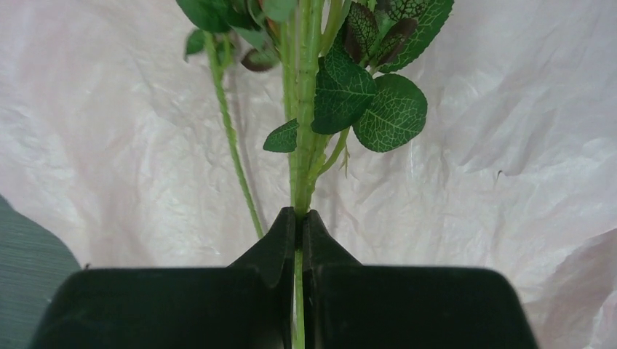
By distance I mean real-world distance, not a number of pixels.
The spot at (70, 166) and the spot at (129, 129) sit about 3.2 inches from each other.
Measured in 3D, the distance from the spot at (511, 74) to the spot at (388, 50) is 4.6 inches.
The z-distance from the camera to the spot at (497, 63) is 7.6 inches.
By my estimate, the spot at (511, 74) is 7.6 inches from the camera.
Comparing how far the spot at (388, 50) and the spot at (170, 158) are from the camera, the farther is the spot at (170, 158).
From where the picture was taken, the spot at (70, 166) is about 11.3 inches away.
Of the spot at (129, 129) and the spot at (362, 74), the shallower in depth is the spot at (362, 74).
